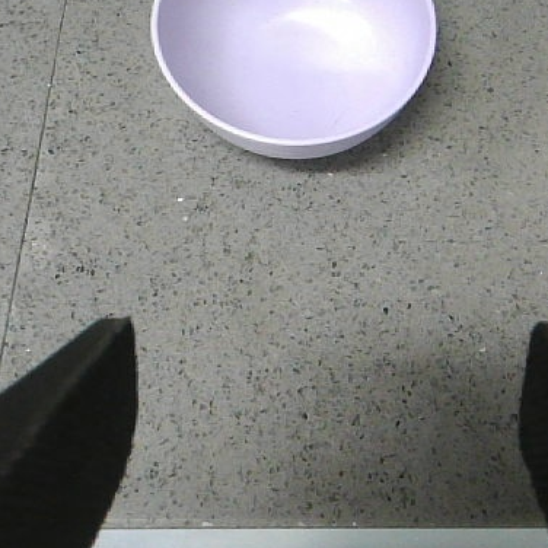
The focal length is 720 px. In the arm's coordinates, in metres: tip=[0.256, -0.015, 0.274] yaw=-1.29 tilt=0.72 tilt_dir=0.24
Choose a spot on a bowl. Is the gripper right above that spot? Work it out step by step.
Bowl: pixel (296, 22)
Spot straight below the gripper: (309, 424)
Error right in the image ≈ -0.011 m
Error up in the image ≈ 0.206 m
Image right, in the arm's axes = (cos(yaw), sin(yaw)) = (cos(-1.29), sin(-1.29)) = (0.277, -0.961)
Image up, in the arm's axes = (-sin(yaw), cos(yaw)) = (0.961, 0.277)
Move = error right × image right + error up × image up = -0.011 × (0.277, -0.961) + 0.206 × (0.961, 0.277) = (0.195, 0.068) m
Target = tip + move = (0.256, -0.015) + (0.195, 0.068) = (0.451, 0.053) m
Length of the move = √(0.195² + 0.068²) = 0.207 m
Lined up (within 0.02 m)? 0.207 ≥ 0.02, so no
